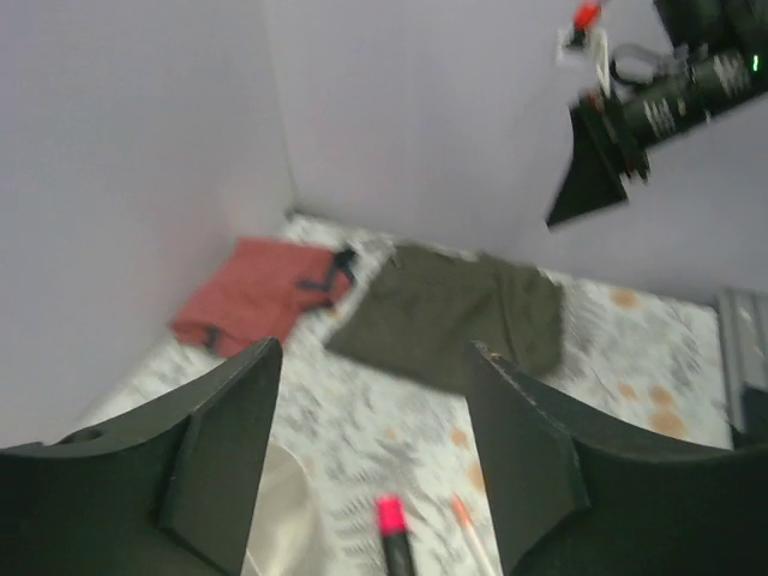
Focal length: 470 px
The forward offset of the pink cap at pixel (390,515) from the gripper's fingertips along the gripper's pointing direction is 1.7 inches.
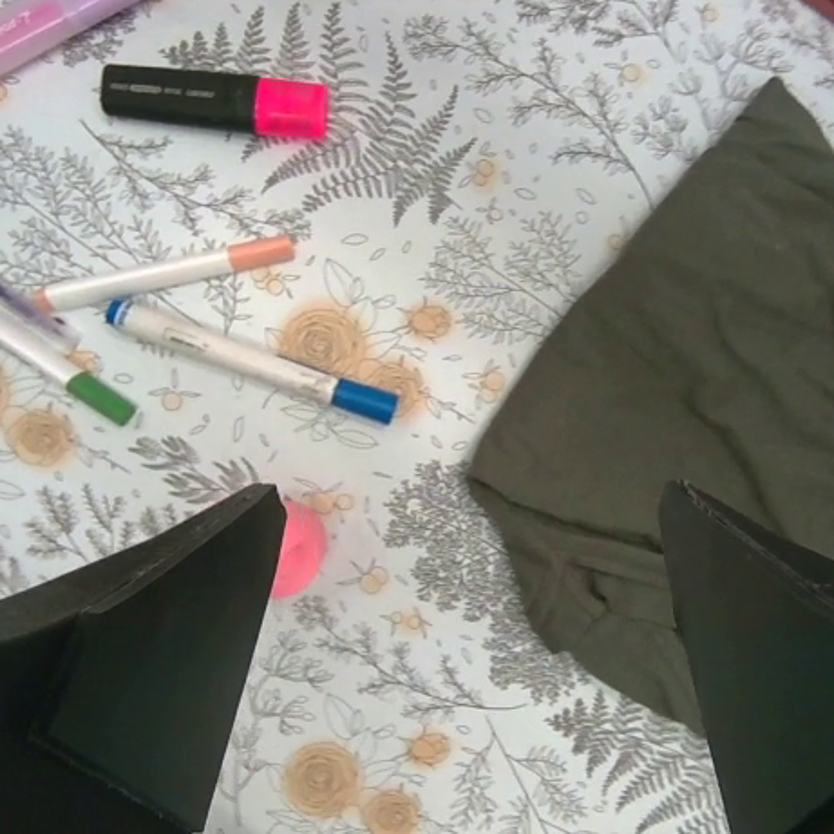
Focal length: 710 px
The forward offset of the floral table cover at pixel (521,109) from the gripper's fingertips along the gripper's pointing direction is 10.7 inches.
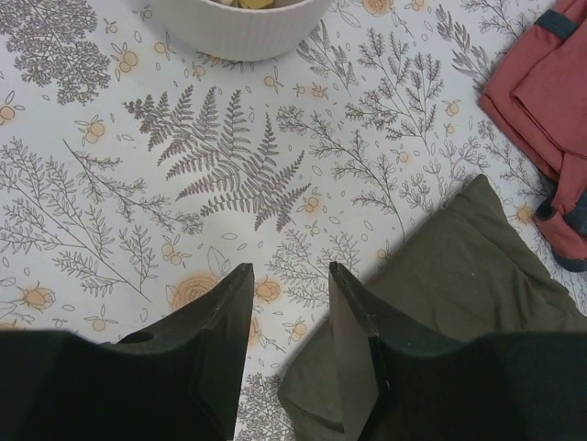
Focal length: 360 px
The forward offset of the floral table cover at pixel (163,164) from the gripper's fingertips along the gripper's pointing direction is 5.3 inches.
